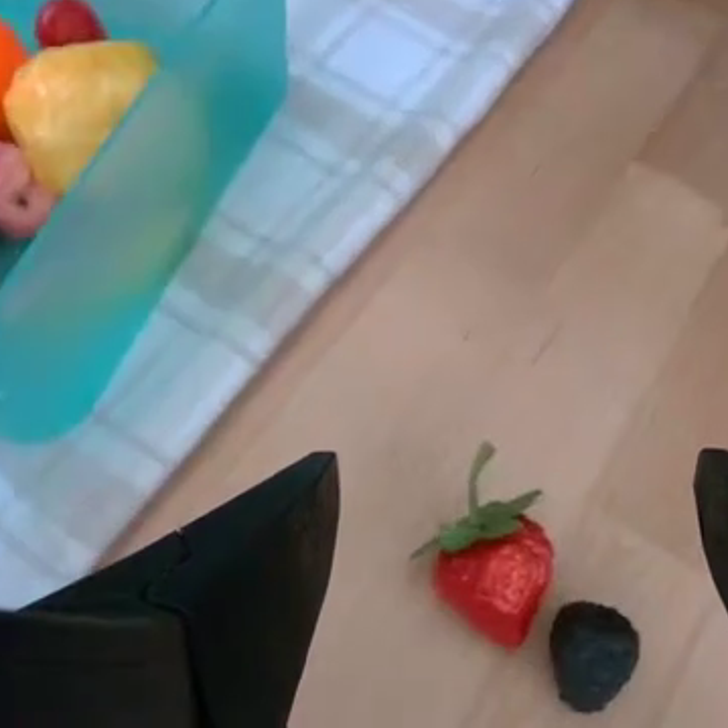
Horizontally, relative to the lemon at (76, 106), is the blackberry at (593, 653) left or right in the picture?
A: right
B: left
A
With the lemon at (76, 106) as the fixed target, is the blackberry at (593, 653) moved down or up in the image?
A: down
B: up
B
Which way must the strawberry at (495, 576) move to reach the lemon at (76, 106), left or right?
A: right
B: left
B
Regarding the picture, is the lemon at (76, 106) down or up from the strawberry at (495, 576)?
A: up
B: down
A
